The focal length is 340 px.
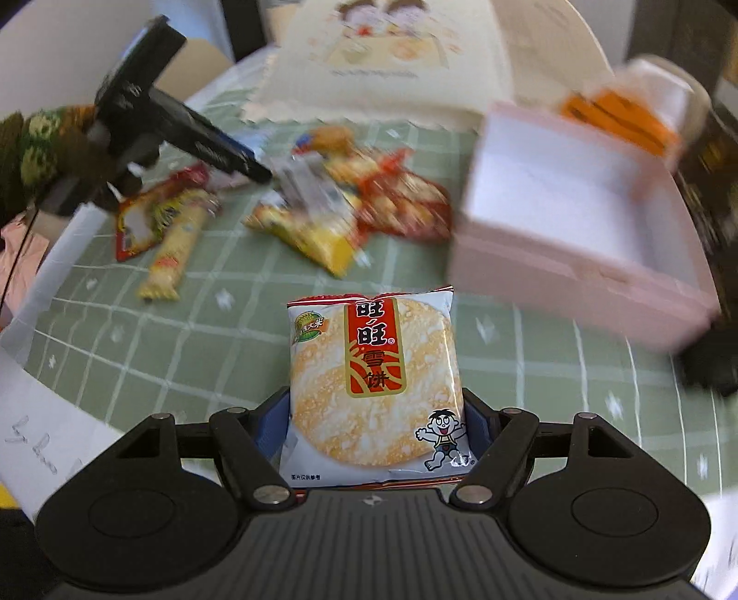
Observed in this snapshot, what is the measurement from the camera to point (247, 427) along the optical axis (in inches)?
3.63

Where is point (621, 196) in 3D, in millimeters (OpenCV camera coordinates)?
(271, -127, 288)

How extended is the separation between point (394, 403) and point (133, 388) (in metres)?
0.216

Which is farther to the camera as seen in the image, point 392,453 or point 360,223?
point 360,223

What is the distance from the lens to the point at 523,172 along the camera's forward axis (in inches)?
12.21

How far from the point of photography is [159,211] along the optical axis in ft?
0.999

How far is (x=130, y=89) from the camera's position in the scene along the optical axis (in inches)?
6.38

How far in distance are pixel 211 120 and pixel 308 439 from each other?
540 mm

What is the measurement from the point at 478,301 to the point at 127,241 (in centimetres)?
34.8

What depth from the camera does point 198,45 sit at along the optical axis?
807 mm

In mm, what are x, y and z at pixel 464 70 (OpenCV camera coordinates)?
(105, -277, 312)

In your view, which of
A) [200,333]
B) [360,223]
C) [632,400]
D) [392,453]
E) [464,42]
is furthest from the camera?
[464,42]

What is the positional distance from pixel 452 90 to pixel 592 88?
0.172 meters

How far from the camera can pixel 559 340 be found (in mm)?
214

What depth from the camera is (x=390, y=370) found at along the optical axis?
0.121 metres

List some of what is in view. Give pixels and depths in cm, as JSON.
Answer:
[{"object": "pink box", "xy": [575, 272], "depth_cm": 19.3}]

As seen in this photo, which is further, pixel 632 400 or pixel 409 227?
pixel 409 227

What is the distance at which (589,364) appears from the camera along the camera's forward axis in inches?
7.94
